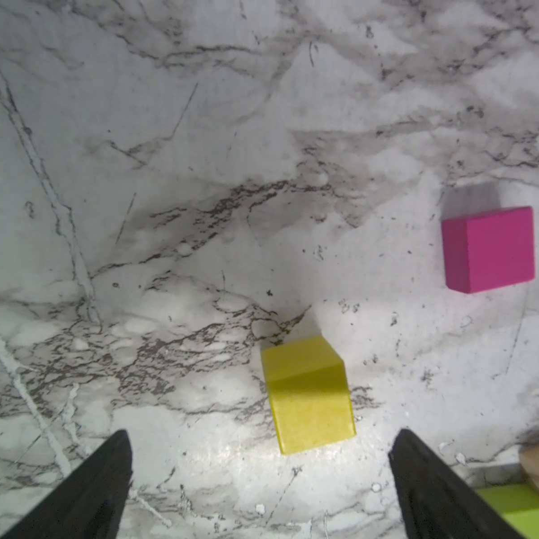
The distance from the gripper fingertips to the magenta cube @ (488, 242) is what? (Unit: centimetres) Roughly 11.8 cm.
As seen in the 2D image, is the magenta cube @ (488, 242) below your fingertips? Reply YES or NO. NO.
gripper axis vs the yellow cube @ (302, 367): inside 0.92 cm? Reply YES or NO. NO
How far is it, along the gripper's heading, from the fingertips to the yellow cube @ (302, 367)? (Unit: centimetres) Something like 2.5 cm.
